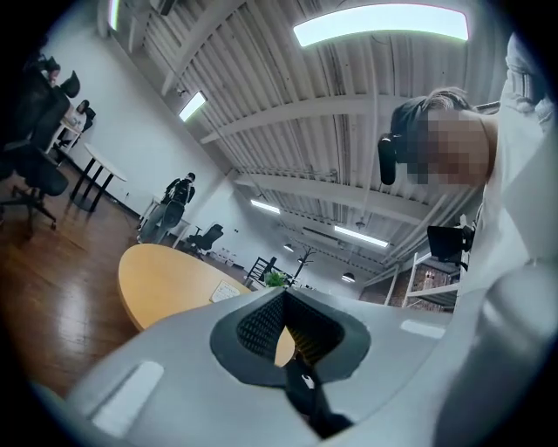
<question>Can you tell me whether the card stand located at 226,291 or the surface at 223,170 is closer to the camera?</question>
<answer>The card stand located at 226,291</answer>
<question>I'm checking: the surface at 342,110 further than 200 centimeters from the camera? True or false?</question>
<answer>False</answer>
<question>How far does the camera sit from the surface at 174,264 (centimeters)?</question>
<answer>65.0 centimeters</answer>
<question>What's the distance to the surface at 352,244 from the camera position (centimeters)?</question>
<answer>392.5 centimeters</answer>
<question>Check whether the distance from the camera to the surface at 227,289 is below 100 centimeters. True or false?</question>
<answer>True</answer>
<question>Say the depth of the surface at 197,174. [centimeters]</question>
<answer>345.4 centimeters</answer>
